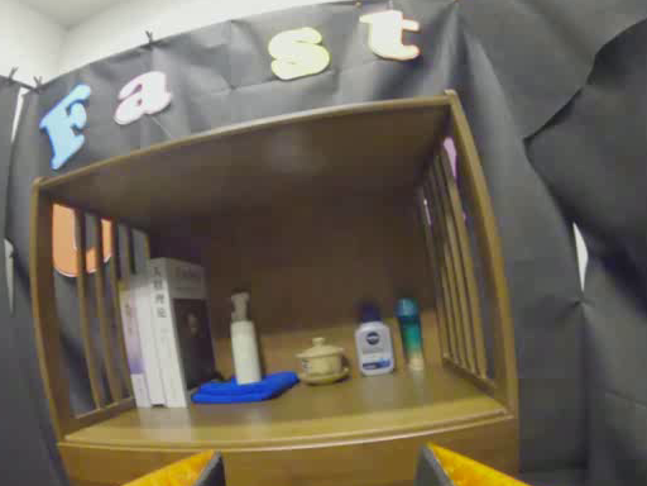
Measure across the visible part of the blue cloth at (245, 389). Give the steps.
True span ≈ 17.0 cm
Edges: (193, 398), (296, 382)
Span in the image = √((296 - 193)² + (398 - 382)²) = 104 px
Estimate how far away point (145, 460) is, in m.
0.391
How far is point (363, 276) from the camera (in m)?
0.732
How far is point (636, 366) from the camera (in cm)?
65.6
